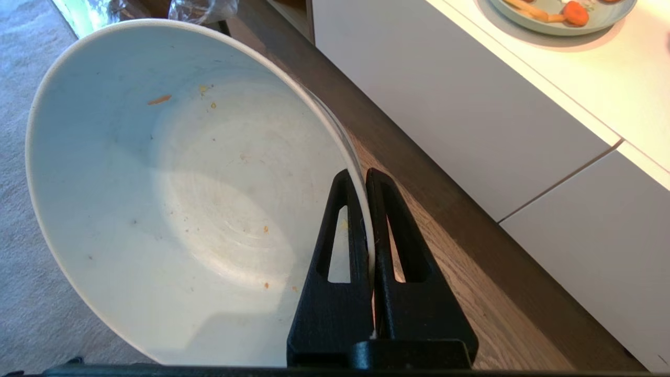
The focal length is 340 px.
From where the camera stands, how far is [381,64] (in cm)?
63.3

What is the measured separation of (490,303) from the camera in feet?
2.277

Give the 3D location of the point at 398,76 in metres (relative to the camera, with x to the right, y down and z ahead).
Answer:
(0.112, -0.207, 0.615)

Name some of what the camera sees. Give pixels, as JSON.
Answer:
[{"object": "dish", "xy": [172, 194]}]

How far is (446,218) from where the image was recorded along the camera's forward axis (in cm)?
76.1

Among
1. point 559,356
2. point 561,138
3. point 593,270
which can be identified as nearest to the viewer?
point 561,138

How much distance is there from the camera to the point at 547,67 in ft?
1.343

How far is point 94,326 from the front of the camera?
26.42 inches

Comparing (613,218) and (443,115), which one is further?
(443,115)

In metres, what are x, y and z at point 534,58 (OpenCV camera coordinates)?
(0.244, -0.162, 0.414)

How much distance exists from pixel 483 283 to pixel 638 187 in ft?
1.288

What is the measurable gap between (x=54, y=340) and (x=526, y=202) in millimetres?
909

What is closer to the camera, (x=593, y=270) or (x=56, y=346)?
(x=593, y=270)

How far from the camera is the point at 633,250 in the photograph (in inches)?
16.80

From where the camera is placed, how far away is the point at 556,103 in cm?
39.1

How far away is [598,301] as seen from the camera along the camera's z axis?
0.539 metres

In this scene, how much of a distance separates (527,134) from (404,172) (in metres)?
0.370

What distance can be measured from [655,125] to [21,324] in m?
1.082
